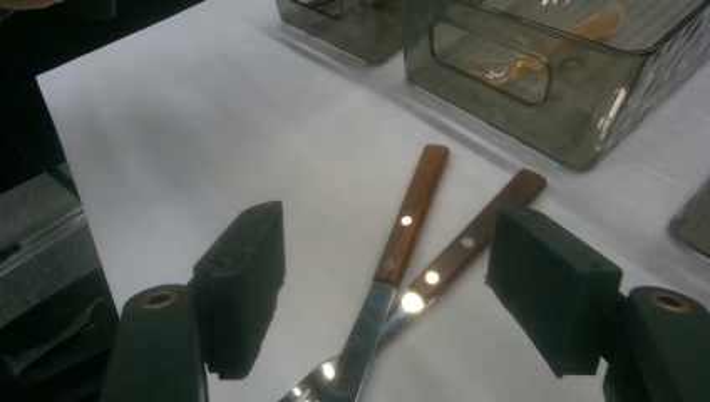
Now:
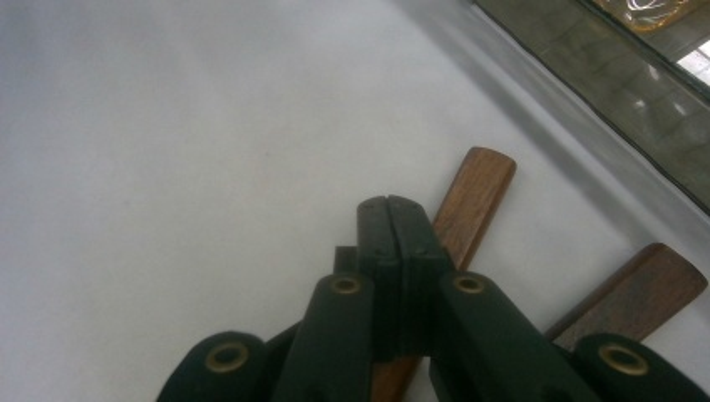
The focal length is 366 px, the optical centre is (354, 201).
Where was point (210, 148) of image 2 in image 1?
[283, 174]
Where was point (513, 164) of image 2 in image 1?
[447, 149]
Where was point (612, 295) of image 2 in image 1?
[504, 193]
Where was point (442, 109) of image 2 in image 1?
[408, 135]
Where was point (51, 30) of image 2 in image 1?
[173, 134]
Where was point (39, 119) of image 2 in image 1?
[176, 178]
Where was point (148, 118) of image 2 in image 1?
[243, 166]
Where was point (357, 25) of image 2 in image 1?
[354, 104]
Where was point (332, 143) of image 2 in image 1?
[352, 160]
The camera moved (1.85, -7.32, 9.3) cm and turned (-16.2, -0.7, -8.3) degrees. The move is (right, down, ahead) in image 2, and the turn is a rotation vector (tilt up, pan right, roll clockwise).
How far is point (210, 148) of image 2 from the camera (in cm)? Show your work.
Same point in image 1: (283, 174)
Lens distortion: small
With the camera's turn undone = (283, 174) rotated by (16.2, 0.7, 8.3) degrees = (296, 55)
Shift in y = 55 - 148 = -93 px
Pixels from centre = 55 - 201 = -146 px
Depth = (focal length * move down - pixels from centre * move ahead) / shift = (366 * (-7.32) - (-146) * 9.3) / (-93) = (-2679.12 - (-1357.8)) / (-93) = -1321.32 / (-93) = 14.2 cm
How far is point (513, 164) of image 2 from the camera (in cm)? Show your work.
Same point in image 1: (447, 149)
Lens distortion: small
With the camera's turn undone = (447, 149) rotated by (16.2, 0.7, 8.3) degrees = (474, 52)
Shift in y = 52 - 164 = -112 px
Pixels from centre = 52 - 201 = -149 px
Depth = (focal length * move down - pixels from centre * move ahead) / shift = (366 * (-7.32) - (-149) * 9.3) / (-112) = (-2679.12 - (-1385.7)) / (-112) = -1293.42 / (-112) = 11.5 cm
